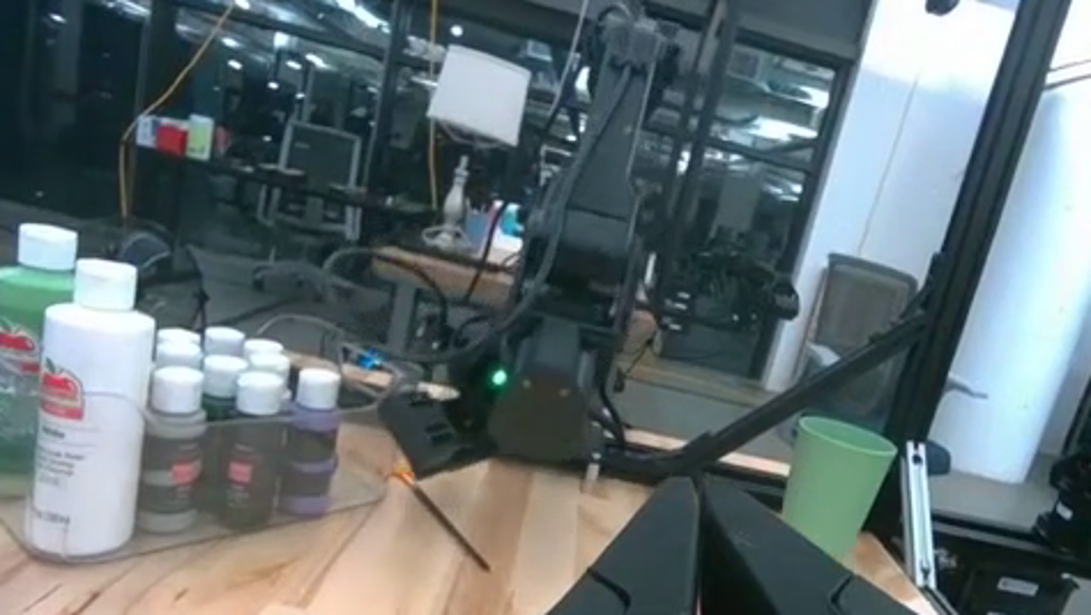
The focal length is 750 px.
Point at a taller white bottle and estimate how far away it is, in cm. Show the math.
Location: (90, 420)
Endpoints: (77, 557), (105, 261)
Size in pixels = √((105 − 77)² + (557 − 261)²) = 297 px
True size ≈ 16.5 cm
Depth = focal length × true size ÷ size in pixels = 750 × 16.5 ÷ 297 = 41.7 cm
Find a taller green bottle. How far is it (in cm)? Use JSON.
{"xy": [14, 337], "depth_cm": 42.6}
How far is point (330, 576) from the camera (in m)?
0.467
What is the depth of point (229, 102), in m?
3.803
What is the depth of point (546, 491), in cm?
68.7
